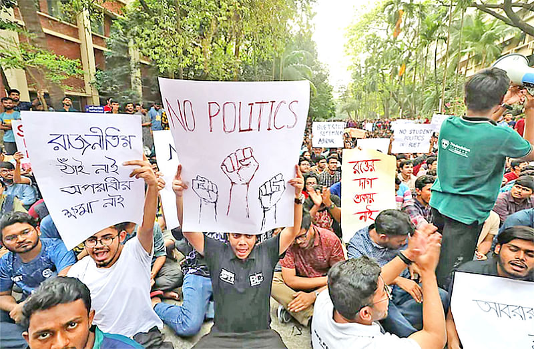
Find the real distance, not the image one, between the white placard near (237, 150) and the young man with beard near (306, 271).
roughly 115 cm

Find the distance between the eyeglasses near (101, 240) and the white t-shirt near (121, 291).
Close to 23 cm.

From the camera, how far is the white placard near (237, 150)?
Roughly 123 cm from the viewpoint.

How far does the camera sit from the white t-shirt near (121, 291)?
Maybe 149 cm.

Report the depth value at the young man with beard near (306, 271).
Approximately 210 cm.

Depth check: which is nearer the camera, the eyeglasses near (101, 240) or point (51, 15)?
the eyeglasses near (101, 240)

Not the pixel distance, the real one: how far is point (15, 13) from point (207, 222)?
Close to 163 cm.

Depth reading at point (221, 25)?
Roughly 182 cm from the viewpoint.

